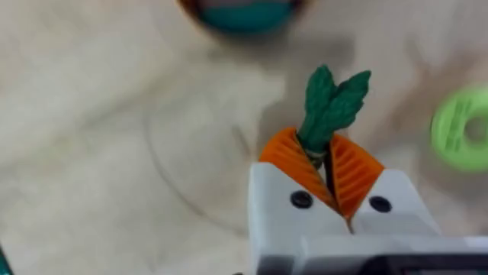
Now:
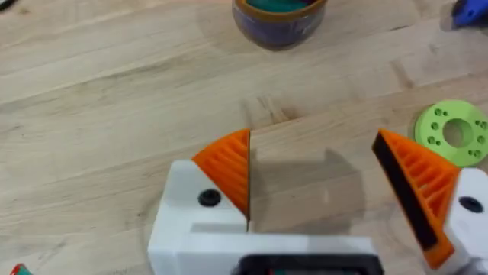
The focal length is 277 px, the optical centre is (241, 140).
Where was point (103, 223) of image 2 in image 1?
out of view
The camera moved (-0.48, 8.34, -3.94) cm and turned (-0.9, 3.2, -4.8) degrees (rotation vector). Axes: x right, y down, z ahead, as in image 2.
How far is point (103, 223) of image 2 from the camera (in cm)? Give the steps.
In image 1: out of view, so can't triangulate
Depth ≈ 28.4 cm
